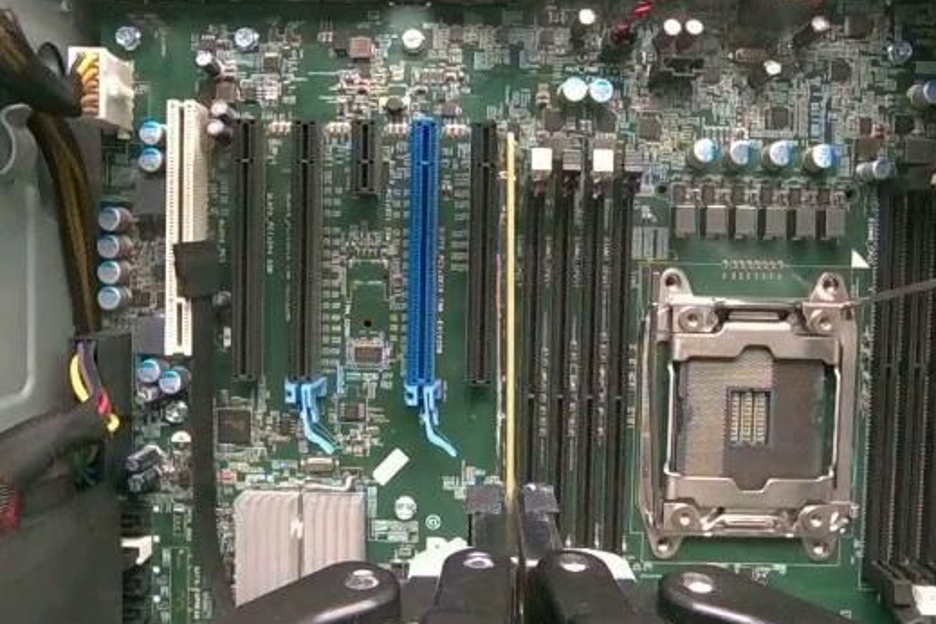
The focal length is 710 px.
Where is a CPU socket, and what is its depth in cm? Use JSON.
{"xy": [747, 410], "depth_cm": 24.9}
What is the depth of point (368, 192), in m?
0.240
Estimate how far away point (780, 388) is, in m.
0.248
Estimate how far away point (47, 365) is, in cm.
23.3
